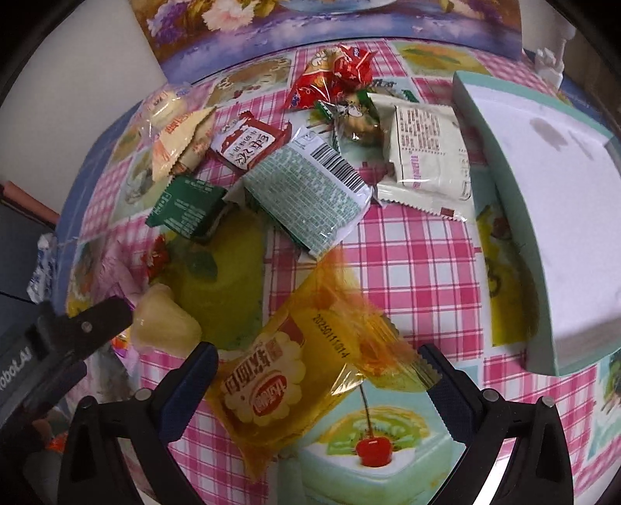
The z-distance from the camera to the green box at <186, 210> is 14.2 cm.
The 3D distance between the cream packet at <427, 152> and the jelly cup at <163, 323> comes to 18.4 cm.
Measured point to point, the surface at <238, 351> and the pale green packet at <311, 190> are 10.3 cm apart.
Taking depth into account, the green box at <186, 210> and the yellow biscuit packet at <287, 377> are 12.7 cm apart.
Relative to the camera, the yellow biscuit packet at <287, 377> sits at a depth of 8.1 cm.
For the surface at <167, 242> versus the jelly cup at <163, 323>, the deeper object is the surface at <167, 242>.
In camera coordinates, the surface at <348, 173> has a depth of 11.7 cm.
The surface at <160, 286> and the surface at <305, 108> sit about 18.4 cm from each other.
